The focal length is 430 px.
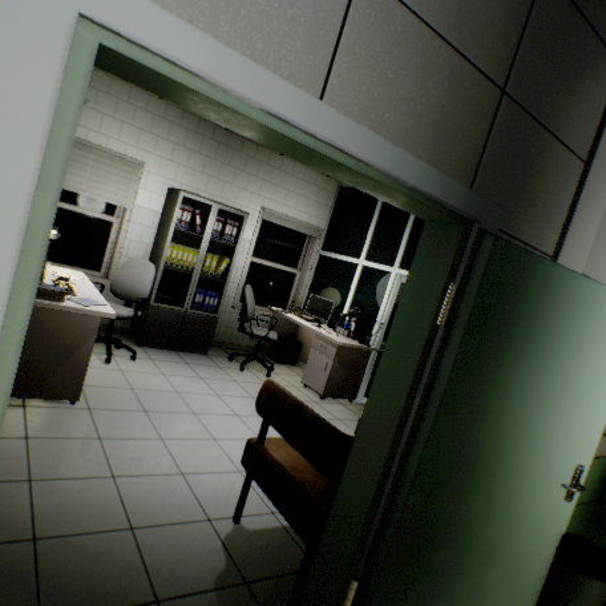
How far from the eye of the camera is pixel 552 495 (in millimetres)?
2520

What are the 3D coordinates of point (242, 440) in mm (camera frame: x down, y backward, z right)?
(1273, -3949, -575)

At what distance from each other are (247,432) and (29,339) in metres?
2.12

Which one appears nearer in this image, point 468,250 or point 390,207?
point 468,250

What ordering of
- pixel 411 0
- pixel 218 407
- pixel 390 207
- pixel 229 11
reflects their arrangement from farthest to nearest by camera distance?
pixel 390 207 → pixel 218 407 → pixel 411 0 → pixel 229 11

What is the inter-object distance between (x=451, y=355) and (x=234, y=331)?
5584mm

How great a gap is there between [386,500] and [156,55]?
1882 mm

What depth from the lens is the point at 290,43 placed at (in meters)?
1.17

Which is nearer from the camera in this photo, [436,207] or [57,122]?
[57,122]

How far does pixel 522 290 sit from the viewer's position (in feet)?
6.43

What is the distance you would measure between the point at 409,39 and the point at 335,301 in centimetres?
584

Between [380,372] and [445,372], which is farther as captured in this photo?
[380,372]

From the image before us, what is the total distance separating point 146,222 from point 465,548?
17.3 ft

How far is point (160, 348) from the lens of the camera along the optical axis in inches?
232

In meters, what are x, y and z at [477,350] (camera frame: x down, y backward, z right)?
(0.20, -1.90, 0.73)

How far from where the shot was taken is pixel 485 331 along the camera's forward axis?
1.89m

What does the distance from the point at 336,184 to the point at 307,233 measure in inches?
41.6

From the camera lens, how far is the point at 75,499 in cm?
245

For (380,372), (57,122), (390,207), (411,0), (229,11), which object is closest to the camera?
(57,122)

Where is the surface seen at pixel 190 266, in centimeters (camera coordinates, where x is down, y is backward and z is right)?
(-53, -600, -164)

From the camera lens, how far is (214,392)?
491 centimetres

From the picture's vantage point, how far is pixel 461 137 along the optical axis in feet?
5.48

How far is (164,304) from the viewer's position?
5714 mm
